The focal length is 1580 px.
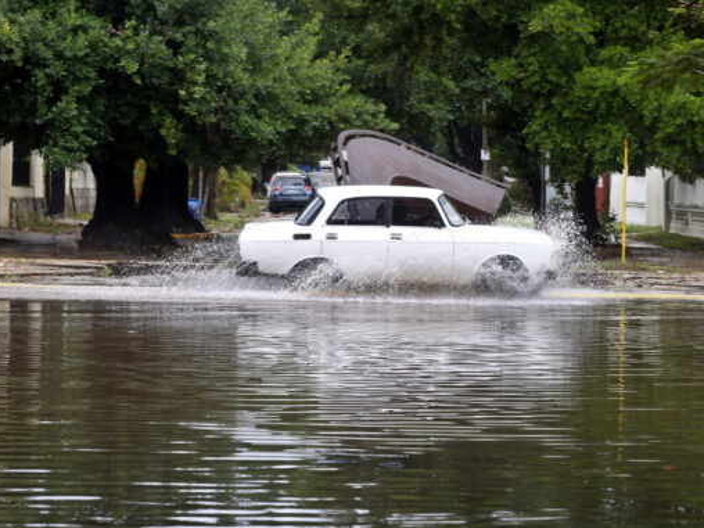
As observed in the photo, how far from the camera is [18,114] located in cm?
3018

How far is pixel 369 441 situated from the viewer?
28.9ft

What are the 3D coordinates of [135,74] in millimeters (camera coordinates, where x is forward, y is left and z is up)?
(29850, 4094, 3584)

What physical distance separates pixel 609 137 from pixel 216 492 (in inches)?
1052

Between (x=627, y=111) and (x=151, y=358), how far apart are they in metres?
21.8

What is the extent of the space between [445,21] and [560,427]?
27.2 m

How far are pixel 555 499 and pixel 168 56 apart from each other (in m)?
23.6

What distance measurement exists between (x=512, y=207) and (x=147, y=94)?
1790 centimetres

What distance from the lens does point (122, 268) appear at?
2767 cm

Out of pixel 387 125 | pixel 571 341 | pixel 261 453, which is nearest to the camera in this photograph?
pixel 261 453

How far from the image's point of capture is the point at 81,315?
17.6m

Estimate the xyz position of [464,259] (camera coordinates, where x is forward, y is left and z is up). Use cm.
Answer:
(2094, -149, 5)

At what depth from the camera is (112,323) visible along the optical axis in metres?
16.5

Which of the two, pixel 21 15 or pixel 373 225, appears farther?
pixel 21 15

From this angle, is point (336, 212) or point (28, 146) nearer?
point (336, 212)

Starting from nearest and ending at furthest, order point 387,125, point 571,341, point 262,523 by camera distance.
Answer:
point 262,523 < point 571,341 < point 387,125

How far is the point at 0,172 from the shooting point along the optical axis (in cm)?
4144

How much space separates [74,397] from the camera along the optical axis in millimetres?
10543

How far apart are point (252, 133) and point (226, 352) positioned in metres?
17.3

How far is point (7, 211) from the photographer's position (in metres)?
42.1

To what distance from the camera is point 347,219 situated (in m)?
21.0

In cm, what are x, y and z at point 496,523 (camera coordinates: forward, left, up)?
(663, -61, -109)

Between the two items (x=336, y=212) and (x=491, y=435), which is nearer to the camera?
(x=491, y=435)
